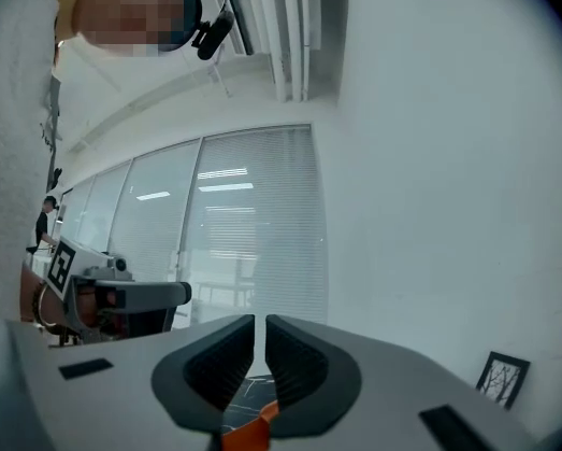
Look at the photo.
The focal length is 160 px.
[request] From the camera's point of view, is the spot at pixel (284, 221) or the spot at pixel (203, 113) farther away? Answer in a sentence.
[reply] The spot at pixel (203, 113) is the farther one.
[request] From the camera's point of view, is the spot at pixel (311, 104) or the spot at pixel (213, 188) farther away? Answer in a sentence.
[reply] The spot at pixel (311, 104) is the farther one.
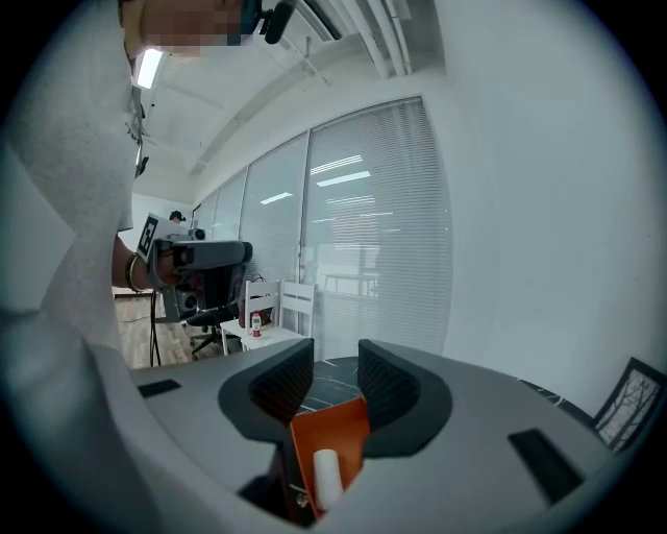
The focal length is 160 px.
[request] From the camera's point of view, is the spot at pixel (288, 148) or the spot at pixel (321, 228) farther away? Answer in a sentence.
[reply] The spot at pixel (288, 148) is the farther one.
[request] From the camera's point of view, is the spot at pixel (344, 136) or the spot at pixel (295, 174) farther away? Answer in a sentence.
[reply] The spot at pixel (295, 174) is the farther one.
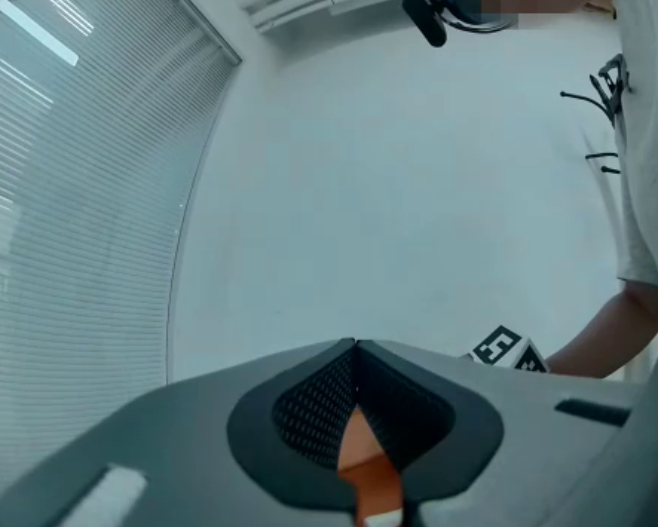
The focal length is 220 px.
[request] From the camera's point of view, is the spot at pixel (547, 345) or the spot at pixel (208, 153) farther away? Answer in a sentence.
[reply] The spot at pixel (208, 153) is the farther one.
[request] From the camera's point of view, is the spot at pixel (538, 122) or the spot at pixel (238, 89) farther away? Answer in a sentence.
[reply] The spot at pixel (238, 89) is the farther one.
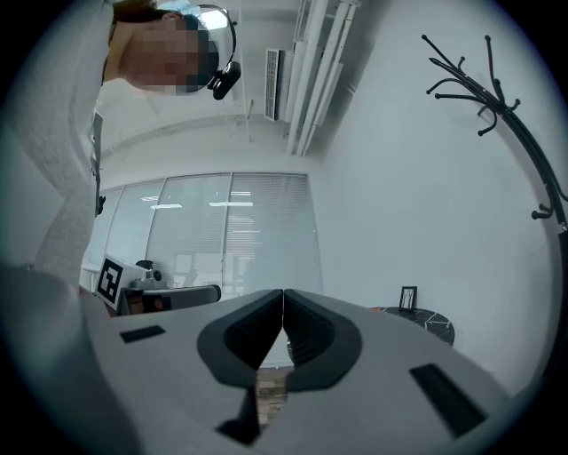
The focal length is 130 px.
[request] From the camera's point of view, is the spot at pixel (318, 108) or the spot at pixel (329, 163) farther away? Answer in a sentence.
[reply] The spot at pixel (329, 163) is the farther one.
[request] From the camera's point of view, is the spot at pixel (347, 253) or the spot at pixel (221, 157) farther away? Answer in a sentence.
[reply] The spot at pixel (221, 157) is the farther one.
